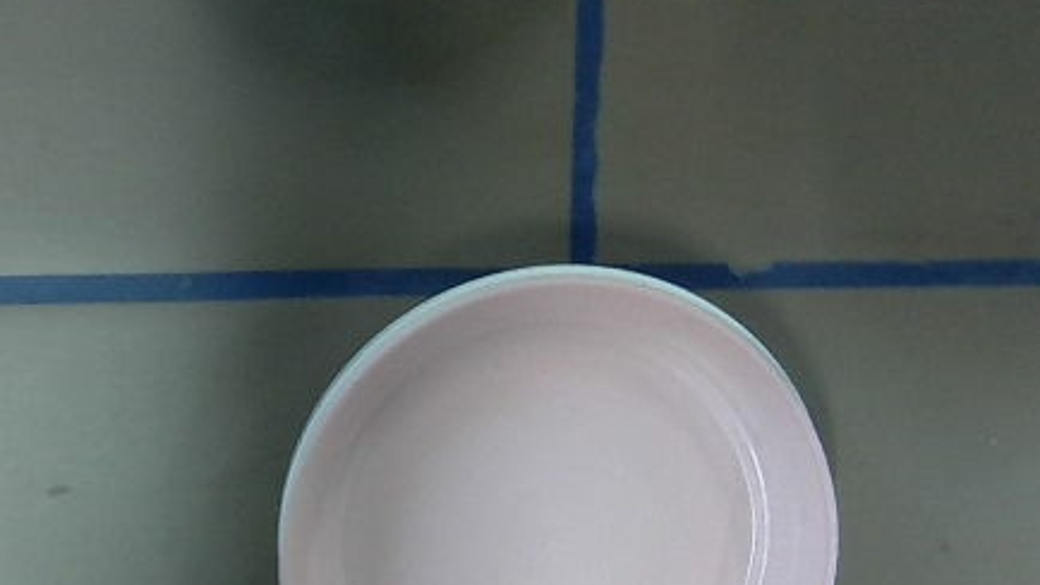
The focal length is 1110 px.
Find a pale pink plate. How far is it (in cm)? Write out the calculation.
Location: (557, 545)
Endpoints: (279, 541), (835, 541)
Size in the image = 835 − 279 = 556 px
Actual size ≈ 20.2 cm
Depth = focal length × actual size / size in the image = 1110 × 20.2 / 556 = 40.3 cm
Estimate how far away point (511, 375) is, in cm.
40.0
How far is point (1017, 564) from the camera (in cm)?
45.3
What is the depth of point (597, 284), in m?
0.375
